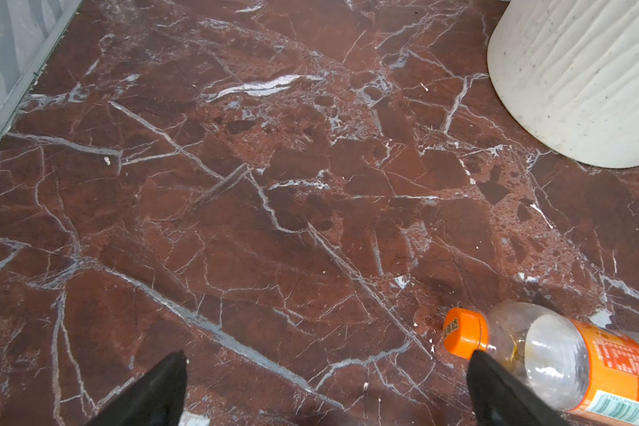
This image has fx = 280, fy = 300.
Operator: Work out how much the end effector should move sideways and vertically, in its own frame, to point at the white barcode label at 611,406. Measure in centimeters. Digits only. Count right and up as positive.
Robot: [17.3, -8.8]
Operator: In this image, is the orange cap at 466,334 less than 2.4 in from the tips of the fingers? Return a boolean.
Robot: False
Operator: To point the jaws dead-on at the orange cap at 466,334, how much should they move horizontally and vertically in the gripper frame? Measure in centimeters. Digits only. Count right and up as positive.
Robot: [9.5, -6.7]
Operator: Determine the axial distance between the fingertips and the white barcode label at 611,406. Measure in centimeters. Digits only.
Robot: 3.8
